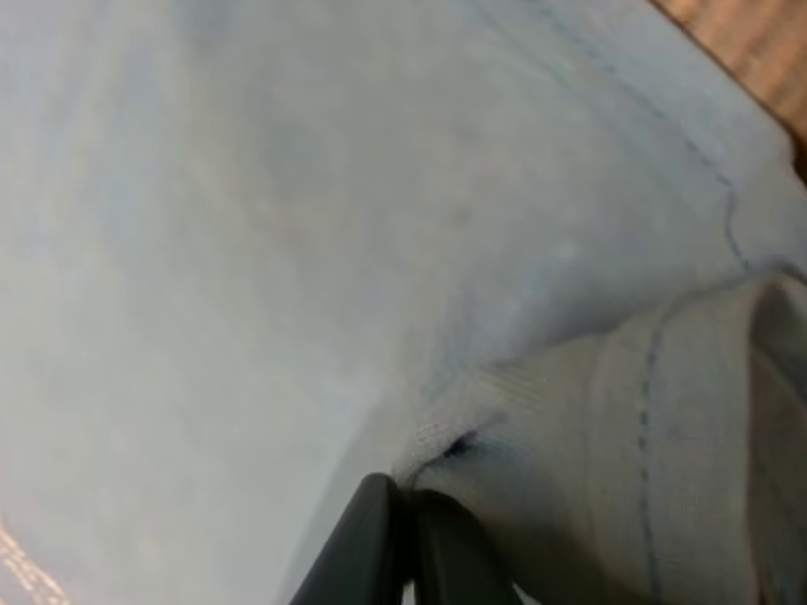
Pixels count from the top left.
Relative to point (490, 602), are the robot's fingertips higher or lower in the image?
higher
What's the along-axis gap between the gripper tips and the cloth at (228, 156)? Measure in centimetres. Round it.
5 cm
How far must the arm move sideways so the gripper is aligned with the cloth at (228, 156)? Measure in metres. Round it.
0.03 m left
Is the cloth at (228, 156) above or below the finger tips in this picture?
above
